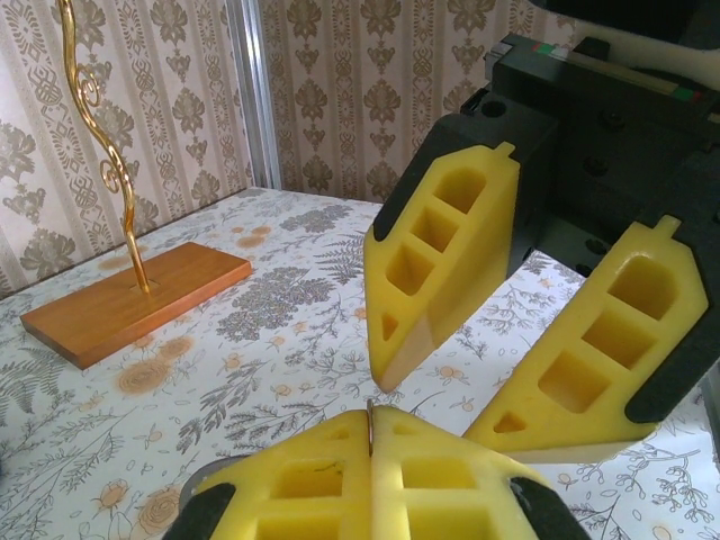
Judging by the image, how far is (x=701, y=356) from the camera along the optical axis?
0.080 metres

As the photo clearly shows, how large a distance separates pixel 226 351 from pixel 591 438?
375mm

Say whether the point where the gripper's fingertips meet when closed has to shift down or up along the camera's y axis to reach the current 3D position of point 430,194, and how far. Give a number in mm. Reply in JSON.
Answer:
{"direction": "up", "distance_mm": 54}

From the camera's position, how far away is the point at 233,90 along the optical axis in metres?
0.798

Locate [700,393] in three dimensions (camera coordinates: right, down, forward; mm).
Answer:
(266, 97, 342)

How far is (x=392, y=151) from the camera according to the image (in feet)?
2.494

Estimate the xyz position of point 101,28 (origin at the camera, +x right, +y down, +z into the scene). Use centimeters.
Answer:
(-34.7, -32.1, 57.5)

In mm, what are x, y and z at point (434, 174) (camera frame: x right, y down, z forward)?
(18, -24, 111)

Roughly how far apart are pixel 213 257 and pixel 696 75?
20.64 inches

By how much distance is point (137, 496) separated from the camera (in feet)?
0.926

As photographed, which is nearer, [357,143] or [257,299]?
[257,299]

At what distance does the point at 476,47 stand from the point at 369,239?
616 millimetres

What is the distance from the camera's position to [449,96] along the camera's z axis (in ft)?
2.204

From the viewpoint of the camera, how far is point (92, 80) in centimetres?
57.0

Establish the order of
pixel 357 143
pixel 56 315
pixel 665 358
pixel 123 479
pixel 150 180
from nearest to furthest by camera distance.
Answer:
pixel 665 358
pixel 123 479
pixel 56 315
pixel 150 180
pixel 357 143

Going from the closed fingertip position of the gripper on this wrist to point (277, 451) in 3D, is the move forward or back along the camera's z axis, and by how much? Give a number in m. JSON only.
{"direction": "back", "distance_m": 0.020}

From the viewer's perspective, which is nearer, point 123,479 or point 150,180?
point 123,479

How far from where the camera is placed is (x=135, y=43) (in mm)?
619

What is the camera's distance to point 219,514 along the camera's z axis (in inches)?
2.26

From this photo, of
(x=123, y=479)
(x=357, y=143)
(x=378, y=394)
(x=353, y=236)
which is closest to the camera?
(x=123, y=479)

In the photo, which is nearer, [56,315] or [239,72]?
[56,315]

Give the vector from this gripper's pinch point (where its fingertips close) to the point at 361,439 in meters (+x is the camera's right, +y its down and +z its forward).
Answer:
(-0.002, -0.005, -0.017)

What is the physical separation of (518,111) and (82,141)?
63.9cm

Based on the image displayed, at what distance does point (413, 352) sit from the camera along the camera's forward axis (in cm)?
11.6

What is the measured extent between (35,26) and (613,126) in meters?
0.652

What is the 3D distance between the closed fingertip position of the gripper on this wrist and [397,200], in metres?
0.057

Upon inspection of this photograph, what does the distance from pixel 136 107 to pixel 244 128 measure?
22.9 centimetres
